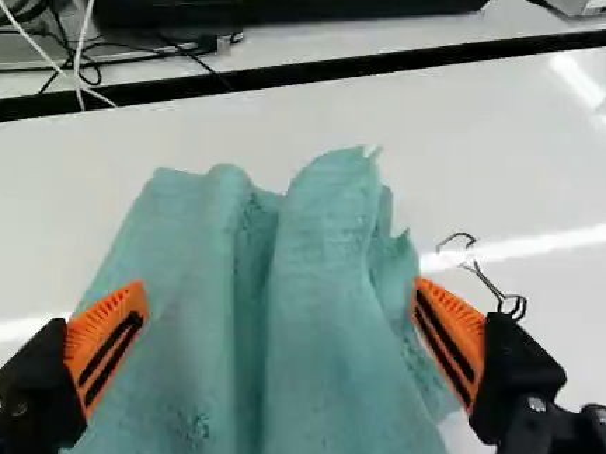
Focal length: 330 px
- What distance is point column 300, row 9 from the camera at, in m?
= 0.36
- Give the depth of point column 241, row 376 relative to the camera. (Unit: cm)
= 17
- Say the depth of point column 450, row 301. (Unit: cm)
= 16
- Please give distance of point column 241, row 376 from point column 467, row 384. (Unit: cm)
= 10
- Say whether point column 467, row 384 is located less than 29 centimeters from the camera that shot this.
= yes
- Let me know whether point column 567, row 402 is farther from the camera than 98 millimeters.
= yes
